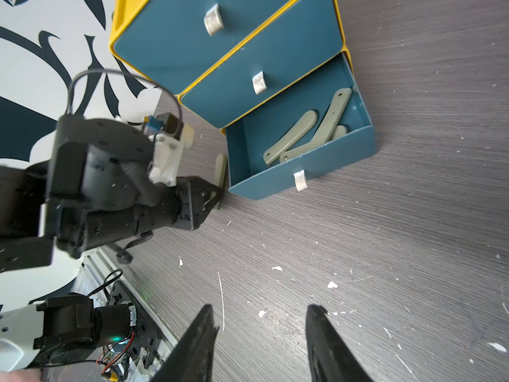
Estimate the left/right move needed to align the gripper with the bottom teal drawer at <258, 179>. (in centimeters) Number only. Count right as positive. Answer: -1.2
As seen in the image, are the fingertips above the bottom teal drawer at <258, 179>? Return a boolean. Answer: false
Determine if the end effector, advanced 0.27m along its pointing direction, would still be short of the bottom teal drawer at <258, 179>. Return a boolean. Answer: false
